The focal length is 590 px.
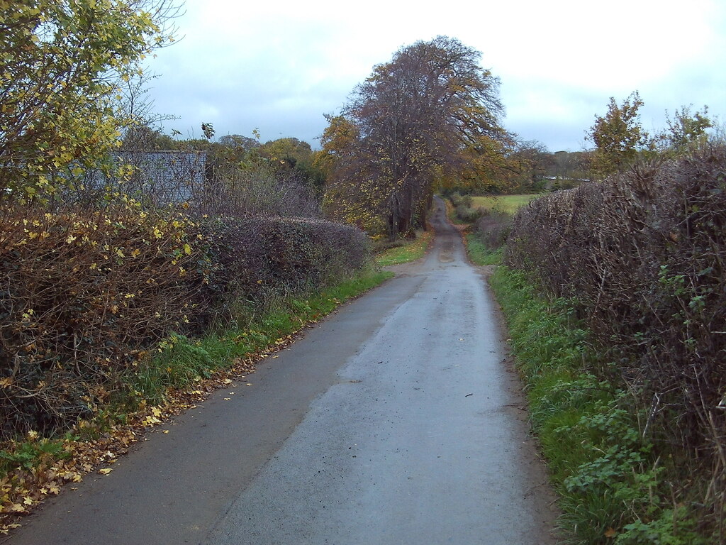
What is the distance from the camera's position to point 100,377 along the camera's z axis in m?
6.11

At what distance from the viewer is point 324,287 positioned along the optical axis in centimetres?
1585

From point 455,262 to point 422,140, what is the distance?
11.7m

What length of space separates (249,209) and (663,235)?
401 inches

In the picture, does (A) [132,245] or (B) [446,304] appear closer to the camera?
(A) [132,245]

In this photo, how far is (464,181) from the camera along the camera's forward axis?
48.5m

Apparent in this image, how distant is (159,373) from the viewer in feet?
22.9

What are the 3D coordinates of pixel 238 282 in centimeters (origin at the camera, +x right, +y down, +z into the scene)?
(-213, 18, 1005)

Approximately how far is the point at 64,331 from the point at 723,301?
18.0ft

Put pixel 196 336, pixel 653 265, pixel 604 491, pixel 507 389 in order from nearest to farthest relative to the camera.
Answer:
pixel 604 491, pixel 653 265, pixel 507 389, pixel 196 336

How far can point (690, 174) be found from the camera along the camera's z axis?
4.54 metres

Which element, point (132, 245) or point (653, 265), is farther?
point (132, 245)

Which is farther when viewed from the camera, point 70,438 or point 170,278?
point 170,278

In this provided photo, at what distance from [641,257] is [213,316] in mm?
6373

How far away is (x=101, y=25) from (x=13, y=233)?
3170 mm

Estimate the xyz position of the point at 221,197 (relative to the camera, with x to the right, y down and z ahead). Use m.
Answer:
(-3.17, -1.68, 13.18)

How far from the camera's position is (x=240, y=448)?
549 centimetres

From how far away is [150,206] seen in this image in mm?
8953

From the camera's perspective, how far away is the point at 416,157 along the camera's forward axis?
41781mm

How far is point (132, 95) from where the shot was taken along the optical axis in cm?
1029

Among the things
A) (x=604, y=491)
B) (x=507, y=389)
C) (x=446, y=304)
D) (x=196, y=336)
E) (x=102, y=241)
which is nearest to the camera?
(x=604, y=491)

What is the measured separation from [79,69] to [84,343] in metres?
3.42

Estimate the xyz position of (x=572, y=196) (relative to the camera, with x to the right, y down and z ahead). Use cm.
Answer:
(363, -132, 1020)
